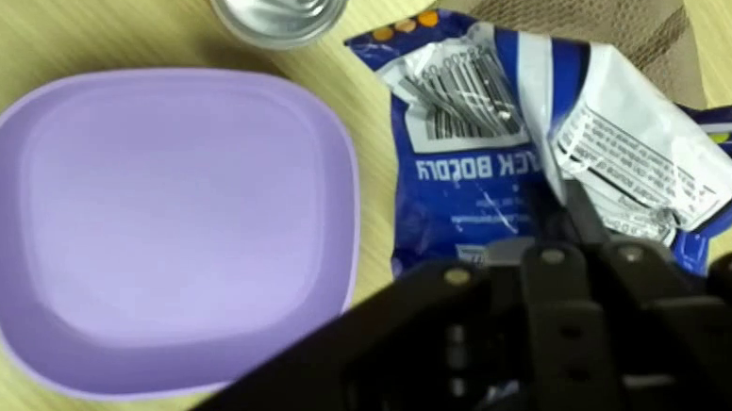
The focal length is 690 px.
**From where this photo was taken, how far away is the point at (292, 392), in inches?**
I'd say 3.8 in.

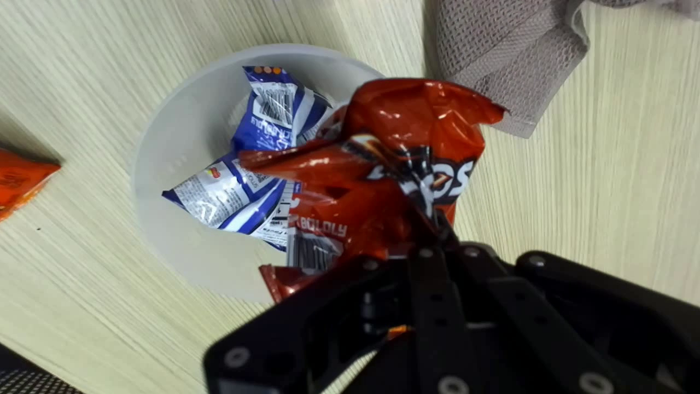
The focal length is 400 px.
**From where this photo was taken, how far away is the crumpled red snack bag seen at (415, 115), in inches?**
I'd say 5.7 in.

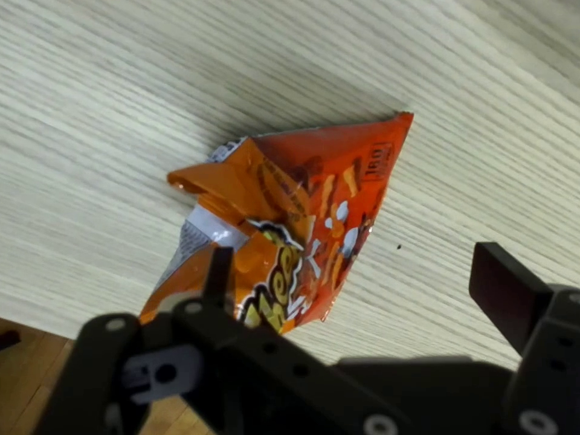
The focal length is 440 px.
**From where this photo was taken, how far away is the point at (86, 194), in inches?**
I'd say 8.0 in.

